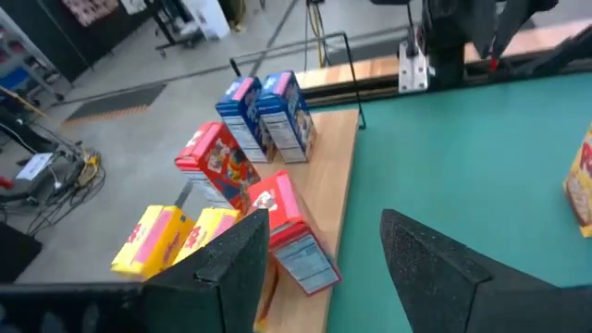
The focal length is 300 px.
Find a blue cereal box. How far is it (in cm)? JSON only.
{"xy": [235, 106], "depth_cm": 41.9}
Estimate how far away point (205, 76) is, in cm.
314.0
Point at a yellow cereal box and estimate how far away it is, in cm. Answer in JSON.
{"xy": [146, 254], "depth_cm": 27.2}
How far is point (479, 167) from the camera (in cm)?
41.0
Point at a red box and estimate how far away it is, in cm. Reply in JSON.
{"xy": [299, 251], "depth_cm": 26.0}
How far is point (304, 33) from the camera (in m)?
3.125
